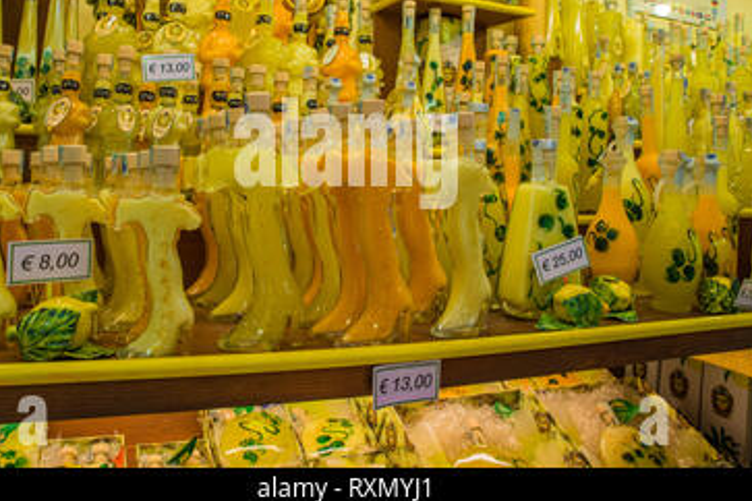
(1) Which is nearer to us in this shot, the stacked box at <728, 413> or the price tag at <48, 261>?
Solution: The price tag, I think.
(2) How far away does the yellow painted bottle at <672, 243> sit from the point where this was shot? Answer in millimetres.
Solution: The camera is 1312 mm from the yellow painted bottle at <672, 243>.
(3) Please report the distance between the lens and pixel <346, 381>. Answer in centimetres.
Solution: Looks like 104.9 cm.
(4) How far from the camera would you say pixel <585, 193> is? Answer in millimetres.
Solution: The camera is 1645 mm from pixel <585, 193>.
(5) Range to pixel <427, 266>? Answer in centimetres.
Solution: 115.7 cm, roughly.
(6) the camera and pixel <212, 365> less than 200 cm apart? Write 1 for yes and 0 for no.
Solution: 1
